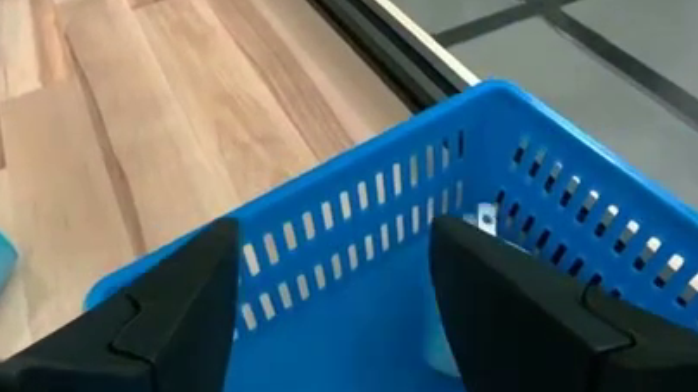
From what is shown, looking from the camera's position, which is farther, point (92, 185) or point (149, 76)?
point (149, 76)

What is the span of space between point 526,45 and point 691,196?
624 mm

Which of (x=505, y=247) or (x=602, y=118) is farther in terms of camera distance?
(x=602, y=118)

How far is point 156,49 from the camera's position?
31.0 cm

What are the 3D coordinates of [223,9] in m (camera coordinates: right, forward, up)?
(-0.077, 0.334, 0.115)

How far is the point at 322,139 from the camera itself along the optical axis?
26.3 cm

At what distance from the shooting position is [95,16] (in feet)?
1.096

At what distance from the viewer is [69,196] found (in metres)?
0.244

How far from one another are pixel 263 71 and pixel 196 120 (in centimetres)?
4.7

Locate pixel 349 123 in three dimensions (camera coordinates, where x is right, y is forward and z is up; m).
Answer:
(0.000, 0.269, 0.035)

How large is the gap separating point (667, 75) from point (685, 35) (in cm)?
21.3

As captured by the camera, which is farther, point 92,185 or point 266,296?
point 92,185

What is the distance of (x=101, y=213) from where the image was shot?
23.7cm

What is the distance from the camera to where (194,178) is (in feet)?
0.818

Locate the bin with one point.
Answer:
(609, 277)

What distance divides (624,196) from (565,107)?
57.01 inches

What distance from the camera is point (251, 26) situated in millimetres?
321

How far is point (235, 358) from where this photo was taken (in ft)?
0.636
